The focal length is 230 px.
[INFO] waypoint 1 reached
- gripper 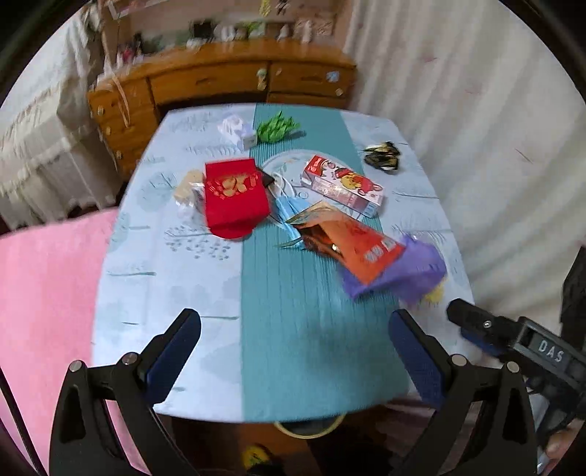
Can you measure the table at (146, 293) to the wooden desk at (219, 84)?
Approximately 812 millimetres
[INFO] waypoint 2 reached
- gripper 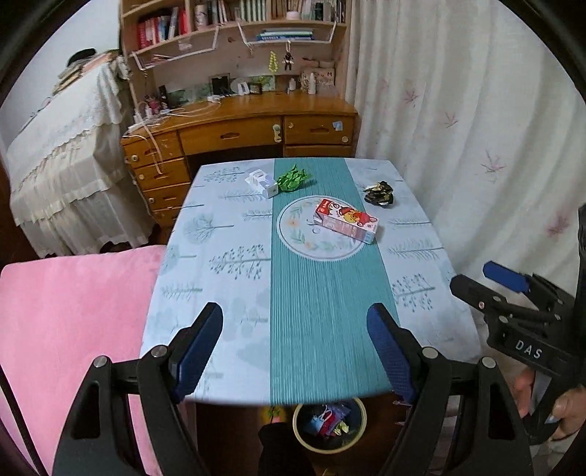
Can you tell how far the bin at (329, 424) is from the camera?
Approximately 619 millimetres
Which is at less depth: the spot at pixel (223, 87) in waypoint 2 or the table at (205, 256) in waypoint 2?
The table at (205, 256) in waypoint 2
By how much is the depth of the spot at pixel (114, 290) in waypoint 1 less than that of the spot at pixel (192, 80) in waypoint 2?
761 millimetres
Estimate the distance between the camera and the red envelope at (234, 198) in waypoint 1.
Approximately 304 millimetres
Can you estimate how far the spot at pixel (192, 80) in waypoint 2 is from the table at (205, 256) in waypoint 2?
Approximately 1284 millimetres
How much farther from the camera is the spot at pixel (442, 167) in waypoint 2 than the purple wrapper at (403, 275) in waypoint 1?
235 millimetres
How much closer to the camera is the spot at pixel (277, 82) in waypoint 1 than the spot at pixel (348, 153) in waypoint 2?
323 millimetres
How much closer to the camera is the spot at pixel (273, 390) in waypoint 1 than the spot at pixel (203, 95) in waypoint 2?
882 millimetres
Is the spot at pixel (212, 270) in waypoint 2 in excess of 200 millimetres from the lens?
Yep
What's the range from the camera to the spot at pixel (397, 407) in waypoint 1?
Approximately 594 millimetres
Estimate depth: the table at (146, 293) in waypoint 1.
Approximately 267 millimetres
